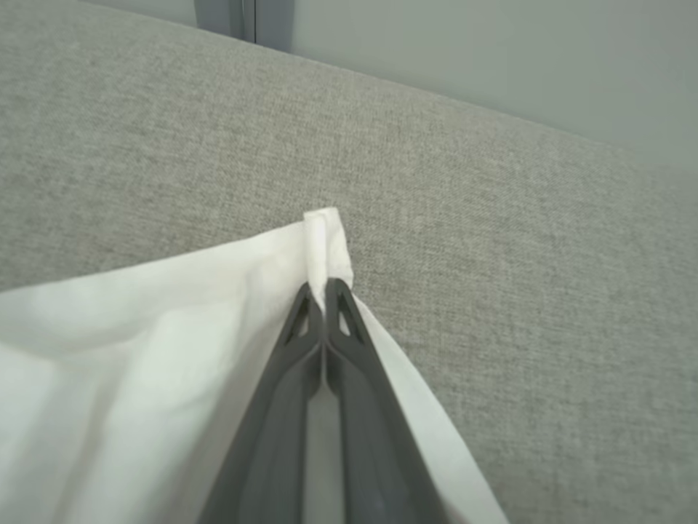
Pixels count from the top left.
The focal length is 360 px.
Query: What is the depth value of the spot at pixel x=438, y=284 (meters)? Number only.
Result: 0.120
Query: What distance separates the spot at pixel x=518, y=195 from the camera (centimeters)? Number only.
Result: 14.6
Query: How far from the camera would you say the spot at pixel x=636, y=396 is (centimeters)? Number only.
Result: 12.6
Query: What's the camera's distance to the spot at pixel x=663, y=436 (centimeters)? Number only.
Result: 12.4
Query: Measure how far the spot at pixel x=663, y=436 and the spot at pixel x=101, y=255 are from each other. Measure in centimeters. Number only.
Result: 18.3
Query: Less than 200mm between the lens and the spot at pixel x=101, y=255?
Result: yes
